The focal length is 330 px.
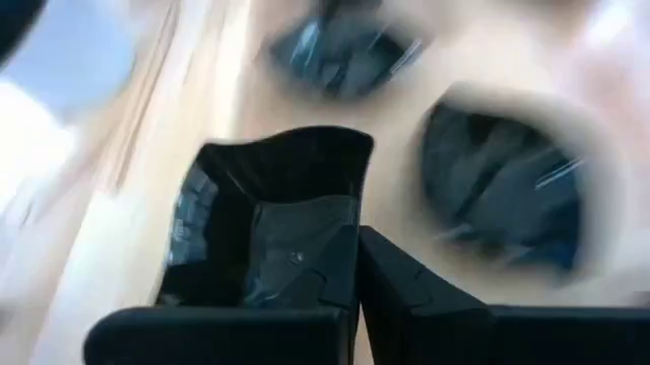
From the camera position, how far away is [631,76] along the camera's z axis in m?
0.210

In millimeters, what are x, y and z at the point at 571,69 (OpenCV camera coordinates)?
(165, -79, 220)

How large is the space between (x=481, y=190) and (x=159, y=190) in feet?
0.645

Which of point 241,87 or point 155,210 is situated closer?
point 155,210

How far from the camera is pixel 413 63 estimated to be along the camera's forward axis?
24.4 cm

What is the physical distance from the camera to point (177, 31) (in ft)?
1.008

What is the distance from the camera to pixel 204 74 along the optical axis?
0.887 ft

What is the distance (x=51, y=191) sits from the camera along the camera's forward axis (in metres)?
0.231

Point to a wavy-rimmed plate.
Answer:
(275, 217)

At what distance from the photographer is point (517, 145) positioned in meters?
0.169

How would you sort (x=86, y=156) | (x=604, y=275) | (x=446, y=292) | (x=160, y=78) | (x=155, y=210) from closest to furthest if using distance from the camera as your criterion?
(x=446, y=292) → (x=604, y=275) → (x=155, y=210) → (x=86, y=156) → (x=160, y=78)

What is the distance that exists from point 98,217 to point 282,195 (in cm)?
13.7

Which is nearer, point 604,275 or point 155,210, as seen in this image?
point 604,275

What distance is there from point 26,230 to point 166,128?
4.39 inches

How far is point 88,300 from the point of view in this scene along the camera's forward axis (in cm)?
18.6

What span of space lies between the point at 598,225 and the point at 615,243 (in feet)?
0.035

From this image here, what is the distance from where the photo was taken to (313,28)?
0.784 feet

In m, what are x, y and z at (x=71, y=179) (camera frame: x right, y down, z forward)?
(-0.183, -0.004, 0.233)
